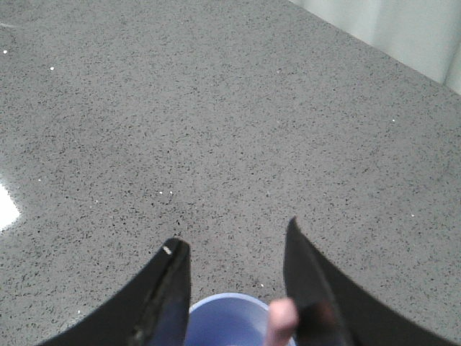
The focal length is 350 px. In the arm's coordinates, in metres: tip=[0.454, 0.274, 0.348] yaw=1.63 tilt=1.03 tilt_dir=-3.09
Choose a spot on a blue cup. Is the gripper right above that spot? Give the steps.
Blue cup: pixel (225, 318)
Where the gripper would land: below the image
Error right in the image ≈ -0.008 m
Error up in the image ≈ 0.021 m
Image right, in the arm's axes = (cos(yaw), sin(yaw)) = (cos(1.63), sin(1.63)) = (-0.059, 0.998)
Image up, in the arm's axes = (-sin(yaw), cos(yaw)) = (-0.998, -0.059)
Move = error right × image right + error up × image up = -0.008 × (-0.059, 0.998) + 0.021 × (-0.998, -0.059) = (-0.020, -0.009) m
Goal = tip + move = (0.454, 0.274) + (-0.020, -0.009) = (0.434, 0.265) m
Length of the move = √((-0.020)² + (-0.009)²) = 0.022 m
Lined up (within 0.02 m)? 0.022 ≥ 0.02, so no
